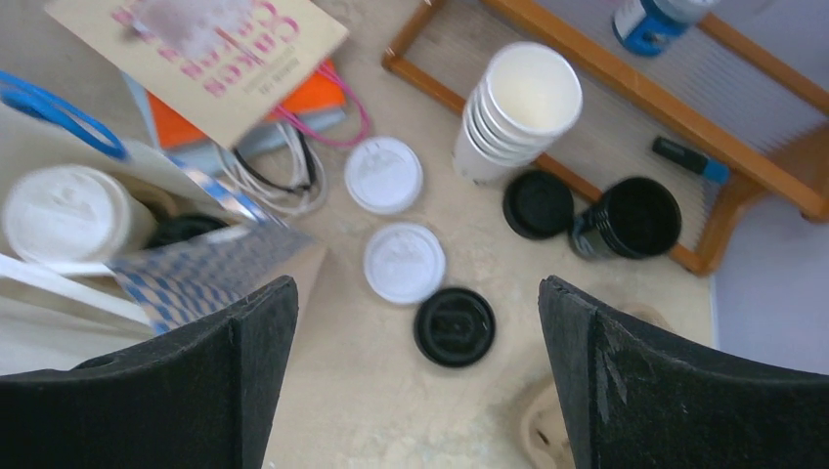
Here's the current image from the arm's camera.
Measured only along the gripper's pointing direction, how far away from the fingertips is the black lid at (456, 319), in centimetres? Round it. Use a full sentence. Along the gripper's pointing direction, the black lid at (456, 319) lies ahead of the fingertips by 14 centimetres.
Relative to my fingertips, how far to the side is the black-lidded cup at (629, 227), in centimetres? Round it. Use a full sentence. In the left-right direction, the black-lidded cup at (629, 227) is displaced from the claw by 24 centimetres right.
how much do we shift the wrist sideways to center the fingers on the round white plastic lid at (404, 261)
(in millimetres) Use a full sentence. Measured left/right from the fingertips, the round white plastic lid at (404, 261) sits 19 millimetres left.
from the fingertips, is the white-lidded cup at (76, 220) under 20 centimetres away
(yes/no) No.
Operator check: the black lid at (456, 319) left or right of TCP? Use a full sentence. The black lid at (456, 319) lies to the gripper's right.
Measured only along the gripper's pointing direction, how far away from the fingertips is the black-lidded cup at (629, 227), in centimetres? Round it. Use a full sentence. Measured along the approach axis, the fingertips are short of the black-lidded cup at (629, 227) by 24 centimetres.
